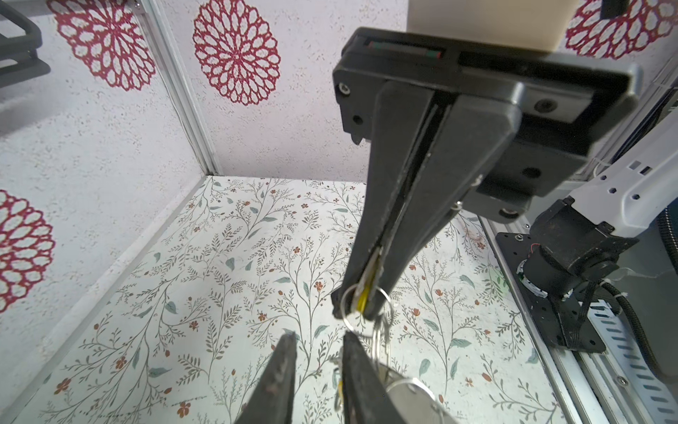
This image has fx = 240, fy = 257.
The depth of the spot at (x=302, y=226) is 53.6 centimetres.
The real-world distance between the spot at (x=251, y=39) and the spot at (x=586, y=299) is approximately 72.6 centimetres.
The camera is separated from the spot at (x=323, y=262) by 46.5 centimetres.
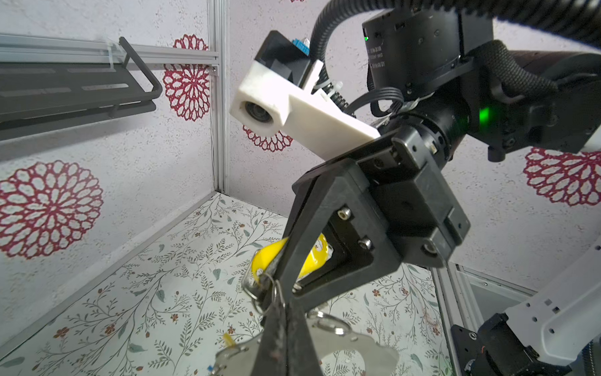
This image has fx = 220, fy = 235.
The depth of the spot at (x=496, y=138) is 17.4 centimetres.
The real-world distance between the spot at (x=305, y=185) and the spot at (x=41, y=209) is approximately 50.5 centimetres.
The camera is separated from the spot at (x=305, y=185) by 15.9 centimetres.
